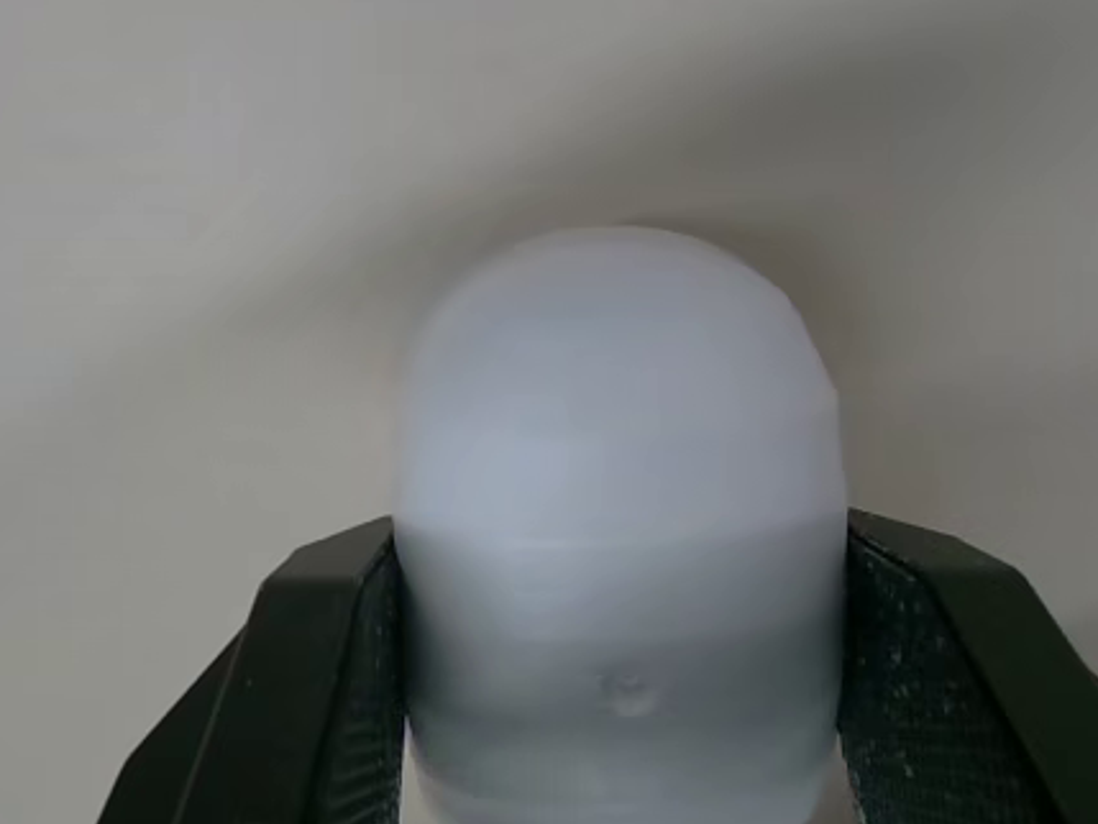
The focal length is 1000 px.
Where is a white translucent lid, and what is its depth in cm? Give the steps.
Position in the image: (623, 528)
Edge pixels: (403, 568), (840, 568)
Apparent size = 840 - 403 = 437 px
True size: about 3.7 cm
Distance from the camera = focal length * true size / apparent size = 1000 * 3.7 / 437 = 8.5 cm
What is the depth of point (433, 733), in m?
0.09
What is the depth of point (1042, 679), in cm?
6.6
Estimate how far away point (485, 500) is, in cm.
8.0
